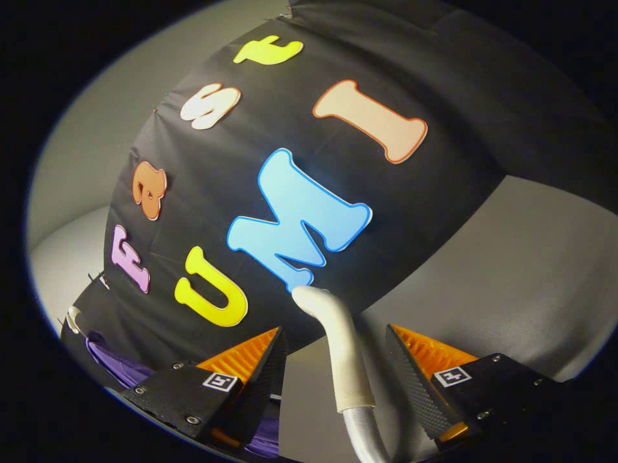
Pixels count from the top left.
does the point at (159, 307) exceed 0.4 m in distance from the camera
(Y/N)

Y.

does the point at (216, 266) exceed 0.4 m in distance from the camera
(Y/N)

Y.

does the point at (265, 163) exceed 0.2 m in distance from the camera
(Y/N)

Y.

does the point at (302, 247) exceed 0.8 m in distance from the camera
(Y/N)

N.

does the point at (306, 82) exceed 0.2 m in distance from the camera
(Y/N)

Y.

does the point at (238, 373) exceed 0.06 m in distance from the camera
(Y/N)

Y.

